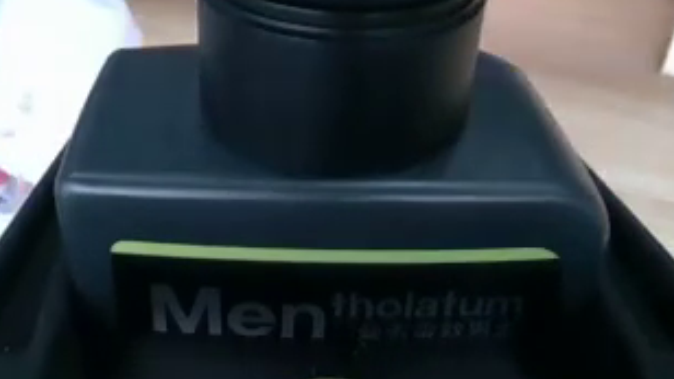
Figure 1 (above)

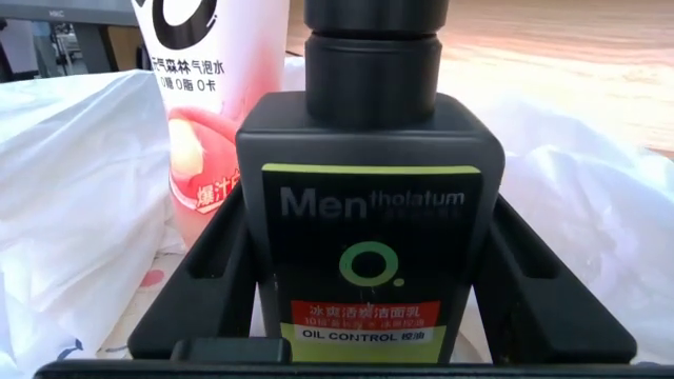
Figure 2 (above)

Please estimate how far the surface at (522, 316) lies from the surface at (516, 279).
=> 0.8 centimeters
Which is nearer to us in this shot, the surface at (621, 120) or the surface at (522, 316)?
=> the surface at (522, 316)
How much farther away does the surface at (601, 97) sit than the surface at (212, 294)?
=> 30.6 centimeters
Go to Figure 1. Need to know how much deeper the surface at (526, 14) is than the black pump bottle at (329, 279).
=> 48.6 centimeters
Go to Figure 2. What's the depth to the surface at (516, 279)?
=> 8.0 centimeters
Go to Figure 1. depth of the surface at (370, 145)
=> 8.3 centimeters
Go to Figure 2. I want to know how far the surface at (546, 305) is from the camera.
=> 7.3 centimeters
